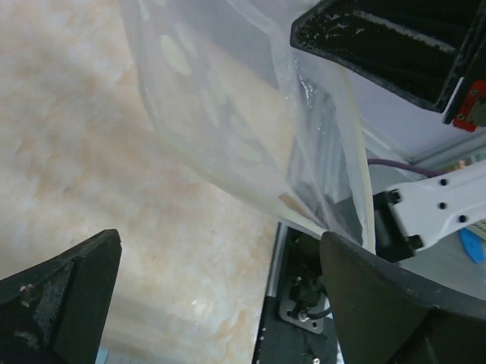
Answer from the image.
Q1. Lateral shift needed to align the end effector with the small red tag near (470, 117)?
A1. 3 in right.

